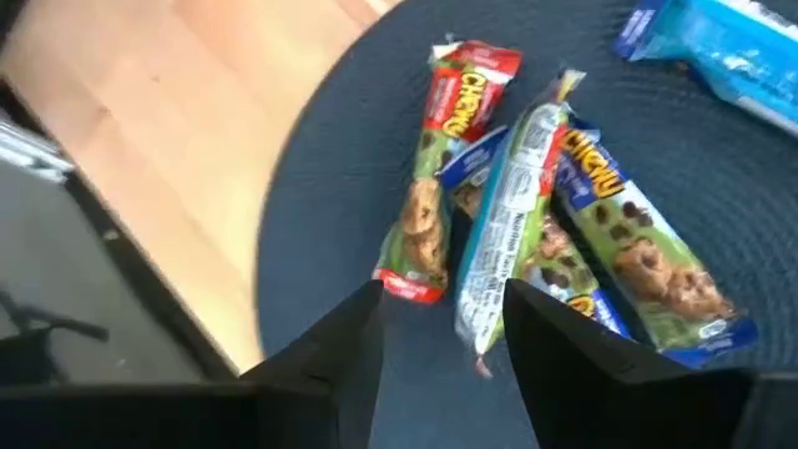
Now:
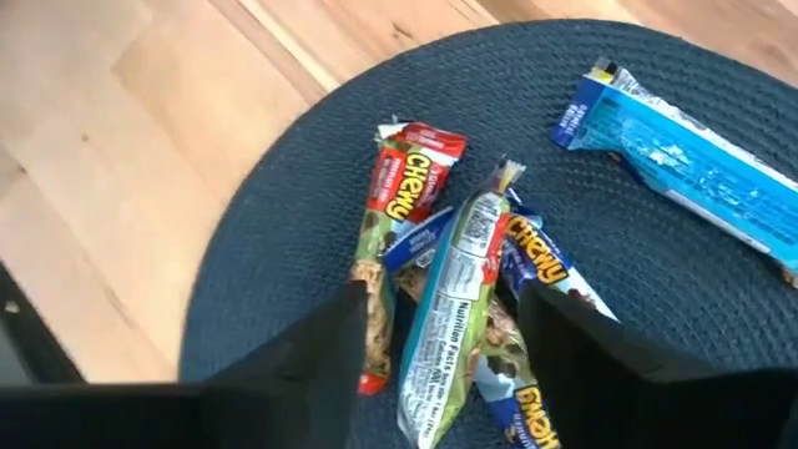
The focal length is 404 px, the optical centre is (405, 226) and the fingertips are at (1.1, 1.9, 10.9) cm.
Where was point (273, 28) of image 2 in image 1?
out of view
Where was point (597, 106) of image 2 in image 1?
[665, 9]
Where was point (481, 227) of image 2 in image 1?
[539, 138]
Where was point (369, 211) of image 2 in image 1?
[426, 131]
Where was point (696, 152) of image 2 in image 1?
[776, 53]
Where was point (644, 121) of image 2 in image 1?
[717, 22]
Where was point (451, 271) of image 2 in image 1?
[509, 183]
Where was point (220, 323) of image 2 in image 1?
[288, 245]
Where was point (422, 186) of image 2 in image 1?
[477, 105]
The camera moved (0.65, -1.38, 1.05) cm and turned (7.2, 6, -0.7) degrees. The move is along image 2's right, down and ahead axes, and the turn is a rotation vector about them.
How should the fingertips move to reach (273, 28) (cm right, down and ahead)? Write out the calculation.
In image 1: out of view, so can't triangulate
Depth by eye ≈ 23.0 cm
Right of the camera ≈ -7.6 cm
Down from the camera ≈ -11.4 cm
From the fingertips = (right, down, depth) - fingertips = (-7.6, -11.4, 23.0) - (1.1, 1.9, 10.9) = (-8.7, -13.3, 12.1) cm
Between the fingers? no
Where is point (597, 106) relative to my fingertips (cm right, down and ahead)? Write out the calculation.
In image 1: (665, 9)
Lens distortion: small
Without the rotation = (665, 9) rotated by (-7.2, -6, 0.7) degrees = (599, 83)
Parallax in y = 83 - 106 = -23 px
Pixels from centre = 83 - 226 = -143 px
Depth = (focal length * move down - pixels from centre * move ahead) / parallax = (404 * (-1.38) - (-143) * 1.05) / (-23) = (-557.52 - (-150.15)) / (-23) = -407.37 / (-23) = 17.7 cm
Right of the camera = (x - centre x) * depth / focal length = (597 - 405) * 17.7 / 404 = 8.4 cm
Down from the camera = (y - centre y) * depth / focal length = (106 - 226) * 17.7 / 404 = -5.3 cm
From the fingertips = (right, down, depth) - fingertips = (8.4, -5.3, 17.7) - (1.1, 1.9, 10.9) = (7.3, -7.2, 6.8) cm
Between the fingers? no
